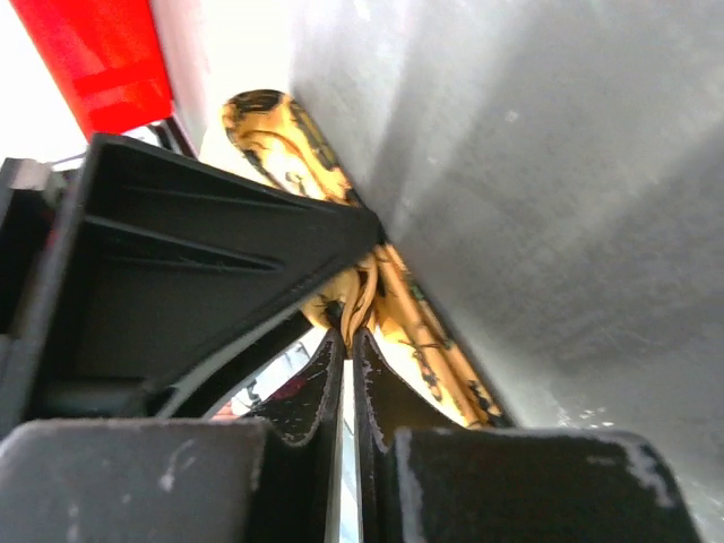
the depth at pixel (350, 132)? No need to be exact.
13 centimeters.
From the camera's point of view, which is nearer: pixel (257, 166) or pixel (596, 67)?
Pixel (596, 67).
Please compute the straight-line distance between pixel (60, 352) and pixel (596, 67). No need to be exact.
11 centimeters.
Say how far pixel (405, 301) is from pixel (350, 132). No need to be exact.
5 centimeters.
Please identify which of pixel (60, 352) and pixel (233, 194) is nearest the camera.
Pixel (60, 352).
